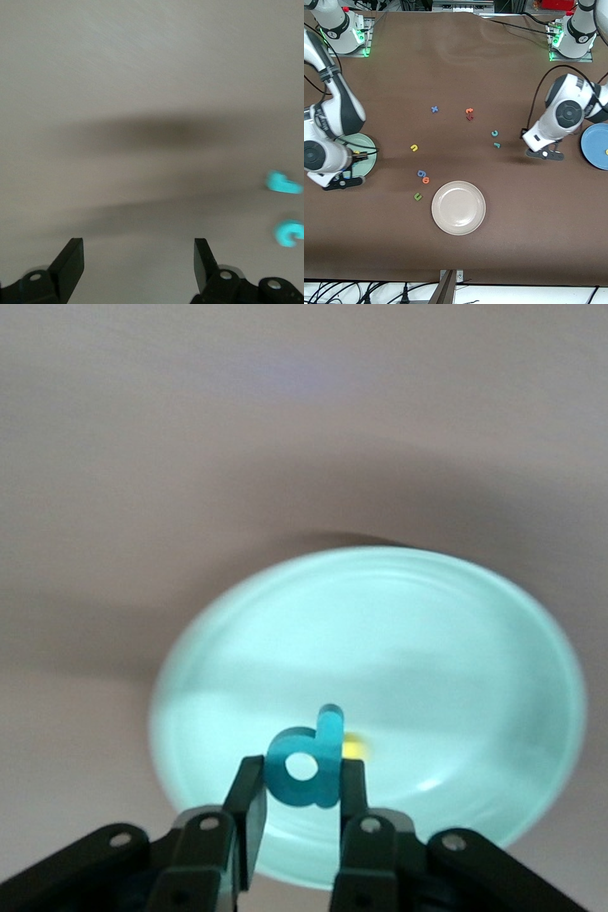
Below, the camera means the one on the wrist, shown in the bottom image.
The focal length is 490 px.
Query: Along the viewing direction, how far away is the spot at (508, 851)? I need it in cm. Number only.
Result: 29.1
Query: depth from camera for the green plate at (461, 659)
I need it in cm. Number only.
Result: 23.0
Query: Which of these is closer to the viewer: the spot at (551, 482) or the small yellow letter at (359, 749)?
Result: spot at (551, 482)
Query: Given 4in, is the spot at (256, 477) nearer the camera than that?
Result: no
